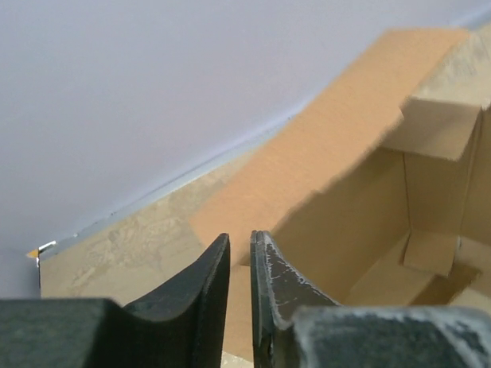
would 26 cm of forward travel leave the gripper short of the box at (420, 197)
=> No
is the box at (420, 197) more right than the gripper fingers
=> Yes
